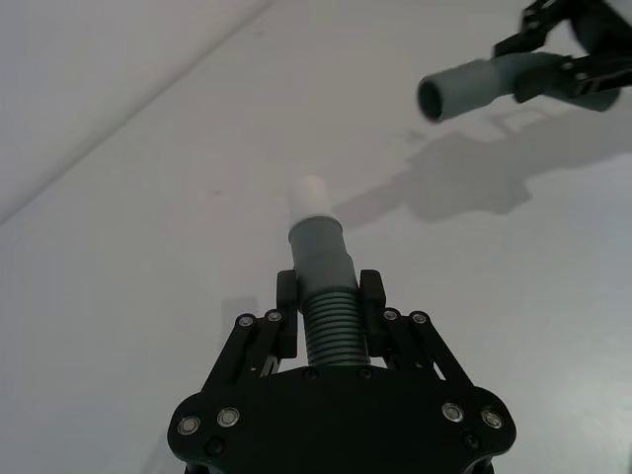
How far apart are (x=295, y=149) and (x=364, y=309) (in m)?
0.25

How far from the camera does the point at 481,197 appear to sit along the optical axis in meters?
0.31

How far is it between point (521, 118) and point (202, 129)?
31.7 centimetres

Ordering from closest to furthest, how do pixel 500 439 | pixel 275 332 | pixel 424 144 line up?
pixel 500 439 → pixel 275 332 → pixel 424 144

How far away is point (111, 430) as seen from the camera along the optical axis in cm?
24.2

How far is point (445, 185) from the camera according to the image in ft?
1.08

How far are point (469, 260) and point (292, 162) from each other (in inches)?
7.13

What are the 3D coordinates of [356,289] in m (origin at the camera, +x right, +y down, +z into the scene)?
(0.017, 0.021, 0.161)

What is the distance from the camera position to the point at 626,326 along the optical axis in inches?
9.19

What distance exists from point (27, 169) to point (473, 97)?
1.321 ft

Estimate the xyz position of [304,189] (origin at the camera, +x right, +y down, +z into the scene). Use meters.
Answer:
(-0.005, -0.024, 0.192)

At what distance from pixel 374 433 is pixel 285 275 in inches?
3.19

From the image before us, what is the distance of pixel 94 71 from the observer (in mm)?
400

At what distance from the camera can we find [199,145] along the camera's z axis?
0.40 metres

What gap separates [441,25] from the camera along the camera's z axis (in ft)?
1.57

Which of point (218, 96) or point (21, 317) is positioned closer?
point (21, 317)

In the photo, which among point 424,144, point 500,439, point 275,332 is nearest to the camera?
point 500,439

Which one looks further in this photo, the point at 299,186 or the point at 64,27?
the point at 64,27

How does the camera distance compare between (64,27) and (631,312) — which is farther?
(64,27)

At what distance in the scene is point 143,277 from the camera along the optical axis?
310 millimetres

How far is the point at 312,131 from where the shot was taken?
0.39 m

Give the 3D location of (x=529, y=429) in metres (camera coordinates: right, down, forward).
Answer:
(0.117, 0.104, 0.210)

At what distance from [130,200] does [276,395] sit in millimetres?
311
